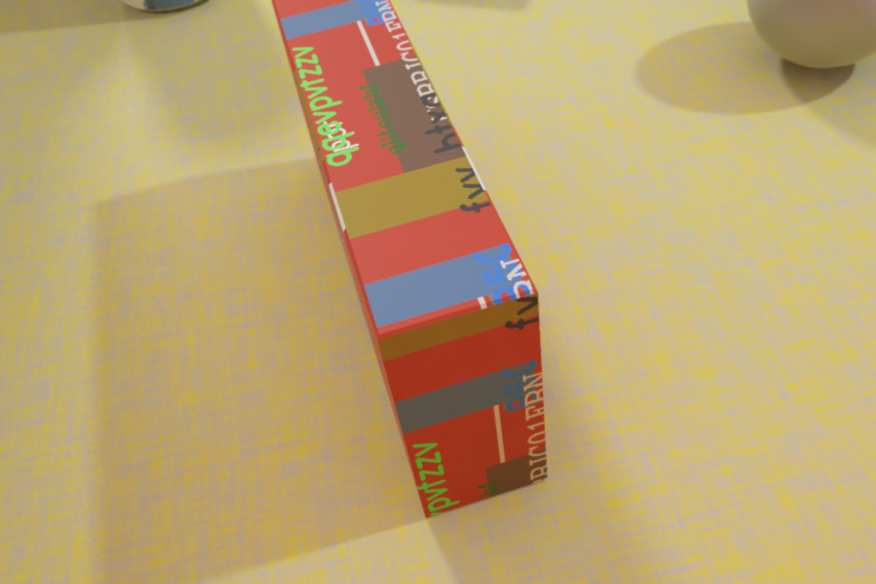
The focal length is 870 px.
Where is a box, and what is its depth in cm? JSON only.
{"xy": [422, 255], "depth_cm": 20.4}
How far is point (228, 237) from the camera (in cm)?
34.2
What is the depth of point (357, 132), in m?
0.239
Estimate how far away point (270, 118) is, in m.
0.393
